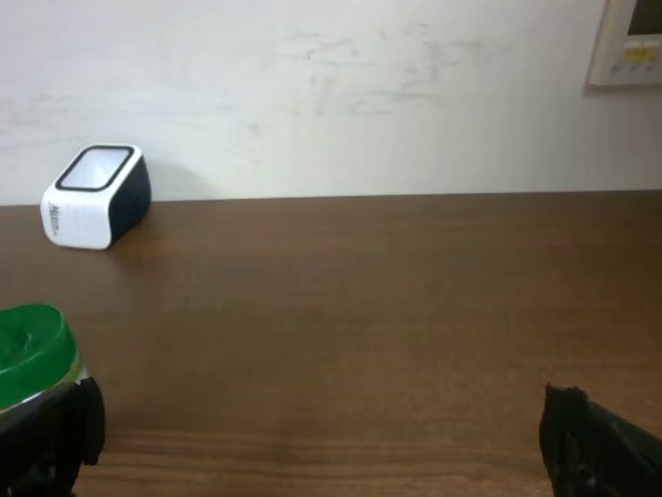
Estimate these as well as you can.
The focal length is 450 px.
Q: How far off are the gripper fingertips from the green container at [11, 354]? Roughly is fine.
A: around 22 centimeters
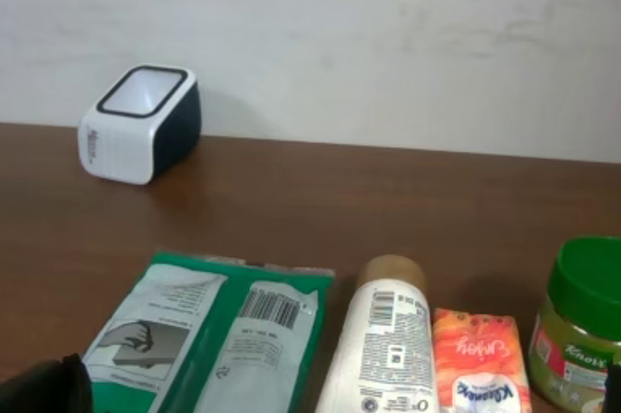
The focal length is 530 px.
Q: How far off are the gripper fingertips from the green container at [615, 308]? Roughly is fine.
A: around 21 centimeters
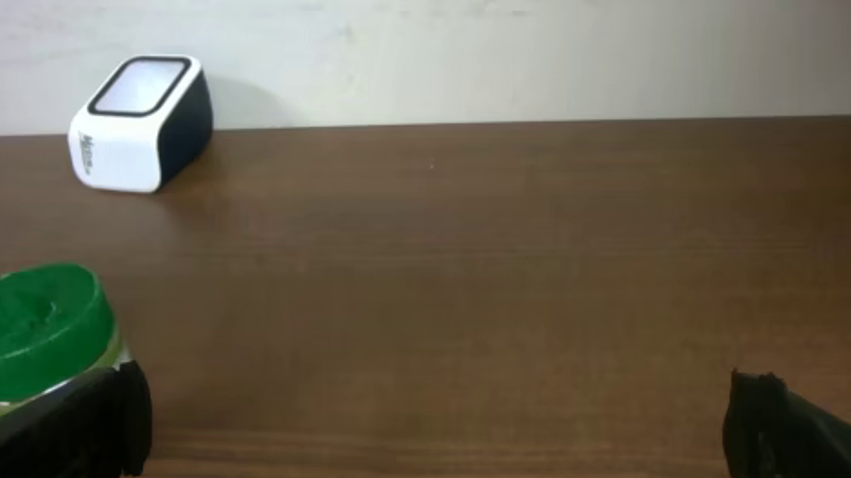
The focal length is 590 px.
Q: How far off are the gripper fingertips from the green container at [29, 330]? Roughly is fine.
A: around 22 centimeters
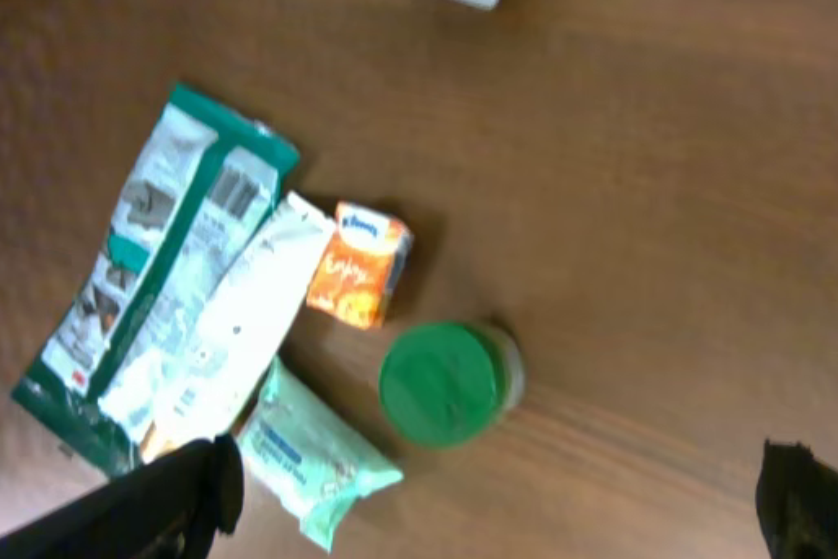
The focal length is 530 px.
Q: How far off are the gripper fingertips from the green container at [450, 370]? Roughly is fine.
A: around 18 centimeters
